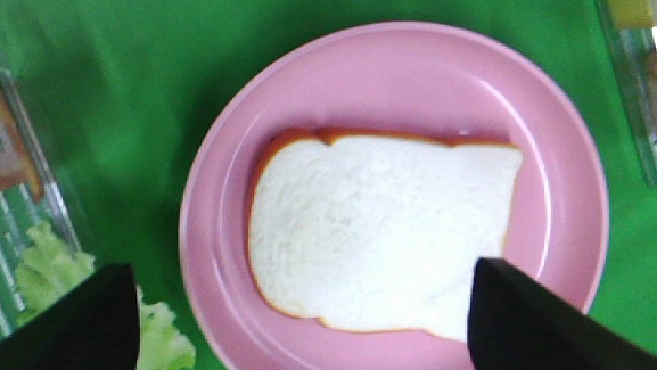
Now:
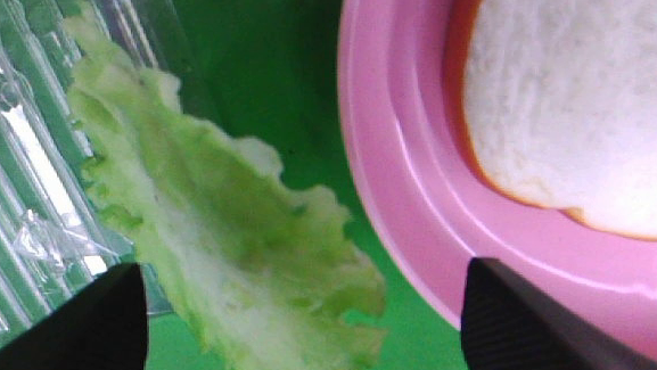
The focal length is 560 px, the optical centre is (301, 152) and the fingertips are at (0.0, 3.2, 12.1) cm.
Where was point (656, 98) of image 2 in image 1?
[344, 254]
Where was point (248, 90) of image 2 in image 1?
[130, 261]
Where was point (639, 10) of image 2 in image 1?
[326, 212]
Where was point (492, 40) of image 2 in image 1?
[260, 228]
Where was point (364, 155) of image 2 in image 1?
[195, 292]
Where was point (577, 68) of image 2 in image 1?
[304, 240]
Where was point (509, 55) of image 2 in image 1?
[270, 235]
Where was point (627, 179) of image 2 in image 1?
[341, 298]
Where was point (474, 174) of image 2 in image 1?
[263, 301]
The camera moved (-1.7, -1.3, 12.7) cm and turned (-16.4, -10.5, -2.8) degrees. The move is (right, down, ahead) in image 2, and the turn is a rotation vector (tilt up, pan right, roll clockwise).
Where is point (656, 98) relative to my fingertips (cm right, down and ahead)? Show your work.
In image 1: (344, 254)
Lens distortion: small
With the camera's turn undone = (344, 254) rotated by (16.4, 10.5, 2.8) degrees = (448, 97)
Disparity in x = 448 − 656 = -208 px
Pixels from centre = 448 − 301 = 147 px
Depth = (focal length × move right − pixels from centre × move ahead) ÷ disparity = (560 × (-1.7) − 147 × 12.7) ÷ (-208) = (-952 − 1866.9) ÷ (-208) = -2818.9 ÷ (-208) = 13.6 cm
Right of the camera = (x − centre x) × depth ÷ focal length = (656 − 301) × 13.6 ÷ 560 = 8.6 cm
Down from the camera = (y − centre y) × depth ÷ focal length = (98 − 152) × 13.6 ÷ 560 = -1.3 cm
Offset = (right, down, depth) − fingertips = (8.6, -1.3, 13.6) − (0.0, 3.2, 12.1) = (8.6, -4.5, 1.5) cm
Between the fingers? no
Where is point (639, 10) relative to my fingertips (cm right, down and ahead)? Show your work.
In image 1: (326, 212)
Lens distortion: small
With the camera's turn undone = (326, 212) rotated by (16.4, 10.5, 2.8) degrees = (433, 53)
Disparity in x = 433 − 639 = -206 px
Pixels from centre = 433 − 301 = 132 px
Depth = (focal length × move right − pixels from centre × move ahead) ÷ disparity = (560 × (-1.7) − 132 × 12.7) ÷ (-206) = (-952 − 1676.4) ÷ (-206) = -2628.4 ÷ (-206) = 12.8 cm
Right of the camera = (x − centre x) × depth ÷ focal length = (639 − 301) × 12.8 ÷ 560 = 7.7 cm
Down from the camera = (y − centre y) × depth ÷ focal length = (10 − 152) × 12.8 ÷ 560 = -3.2 cm
Offset = (right, down, depth) − fingertips = (7.7, -3.2, 12.8) − (0.0, 3.2, 12.1) = (7.7, -6.4, 0.7) cm
Between the fingers? no
